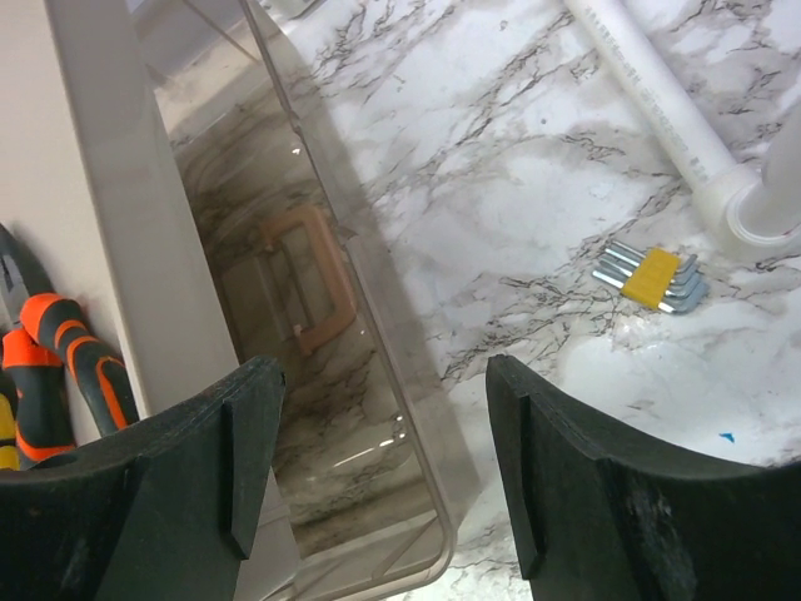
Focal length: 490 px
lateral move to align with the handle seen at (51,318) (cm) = 13.6 to the left
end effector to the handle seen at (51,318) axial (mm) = 42
